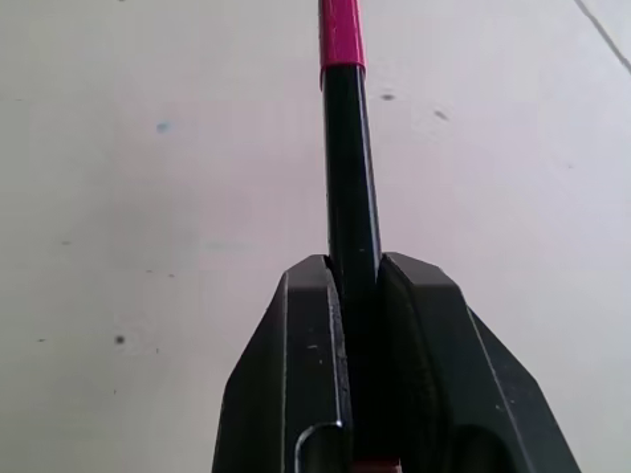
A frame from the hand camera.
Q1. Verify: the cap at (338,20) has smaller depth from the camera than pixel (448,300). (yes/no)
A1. no

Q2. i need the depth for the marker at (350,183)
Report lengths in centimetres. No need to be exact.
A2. Roughly 9 centimetres.

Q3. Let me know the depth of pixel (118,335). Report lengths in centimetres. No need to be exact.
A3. About 13 centimetres from the camera.

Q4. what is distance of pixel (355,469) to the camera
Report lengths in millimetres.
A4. Estimated at 74 millimetres.

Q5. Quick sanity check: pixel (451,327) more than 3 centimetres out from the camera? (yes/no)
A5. yes

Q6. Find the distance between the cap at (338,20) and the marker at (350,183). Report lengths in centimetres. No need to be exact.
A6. Close to 4 centimetres.

